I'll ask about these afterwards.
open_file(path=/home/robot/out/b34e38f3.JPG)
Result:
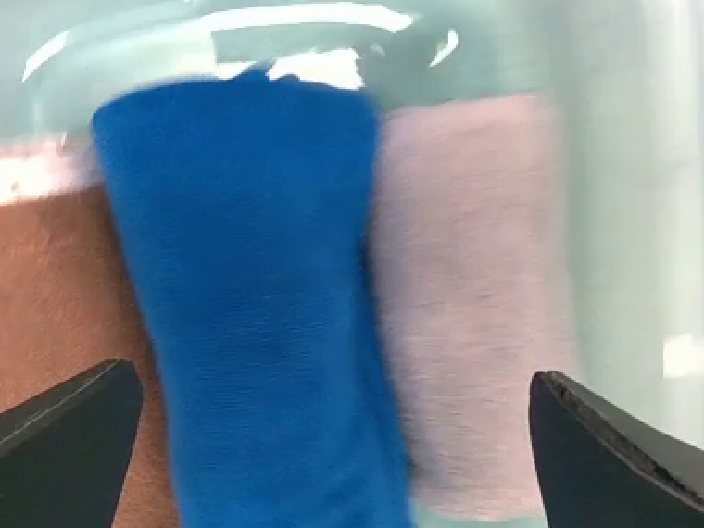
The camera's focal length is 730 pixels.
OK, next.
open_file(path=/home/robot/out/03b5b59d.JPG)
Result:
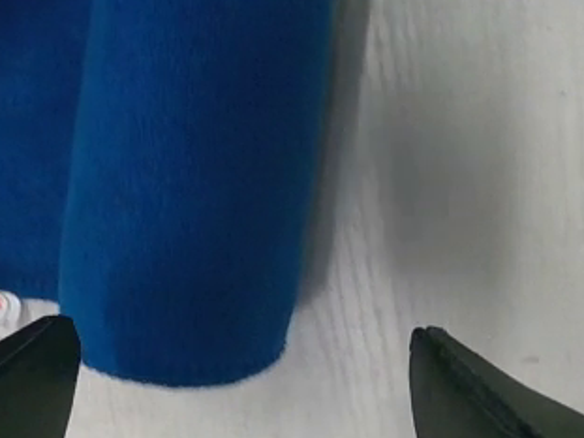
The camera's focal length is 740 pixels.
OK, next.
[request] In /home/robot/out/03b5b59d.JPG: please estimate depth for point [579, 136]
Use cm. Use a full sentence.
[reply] Seen from the camera, point [579, 136] lies at a depth of 18.4 cm.
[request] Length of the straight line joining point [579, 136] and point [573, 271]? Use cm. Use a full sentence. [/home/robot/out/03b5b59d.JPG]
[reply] The vector from point [579, 136] to point [573, 271] has a length of 3.5 cm.
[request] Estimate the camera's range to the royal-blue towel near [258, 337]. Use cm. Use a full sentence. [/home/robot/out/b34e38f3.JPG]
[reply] The depth of the royal-blue towel near [258, 337] is 20.4 cm.
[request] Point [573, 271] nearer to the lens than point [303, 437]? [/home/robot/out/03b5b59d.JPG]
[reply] Yes.
